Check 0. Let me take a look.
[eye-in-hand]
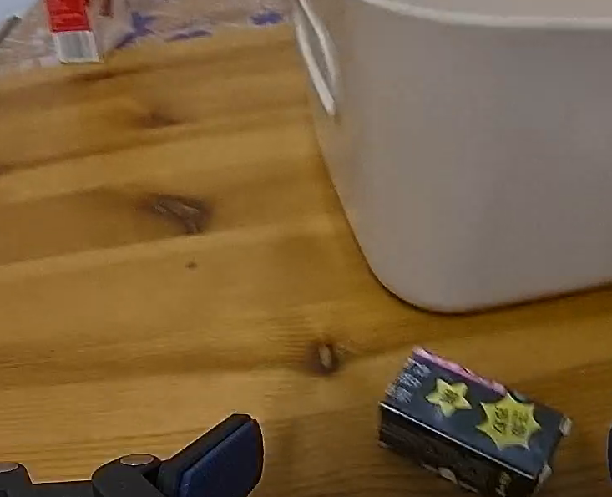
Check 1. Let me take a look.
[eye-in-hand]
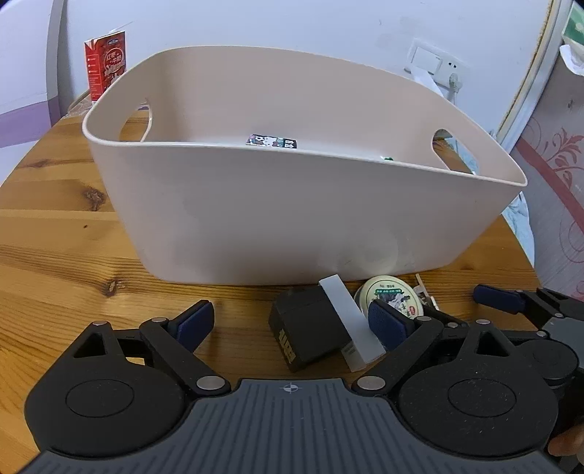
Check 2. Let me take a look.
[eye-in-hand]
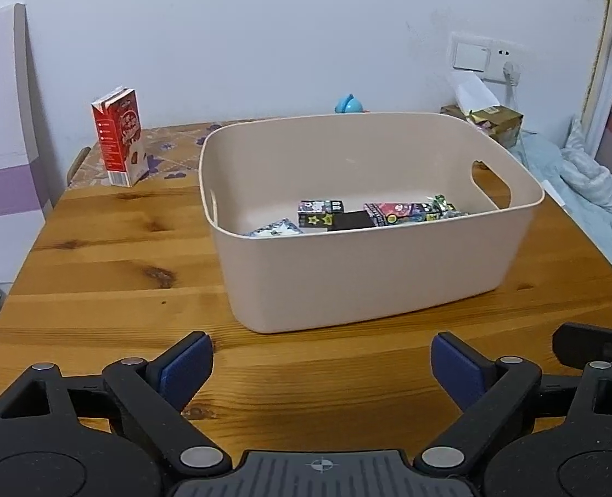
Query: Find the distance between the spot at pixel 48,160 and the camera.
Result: 71 centimeters.
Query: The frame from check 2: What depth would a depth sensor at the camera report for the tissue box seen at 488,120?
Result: 59 centimeters.
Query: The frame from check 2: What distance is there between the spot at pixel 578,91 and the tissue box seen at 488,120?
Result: 40 centimeters.
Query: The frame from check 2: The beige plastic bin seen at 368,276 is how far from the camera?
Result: 31 centimeters.
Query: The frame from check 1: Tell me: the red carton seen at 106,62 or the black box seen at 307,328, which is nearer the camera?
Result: The black box.
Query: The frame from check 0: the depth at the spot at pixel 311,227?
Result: 27 centimeters.
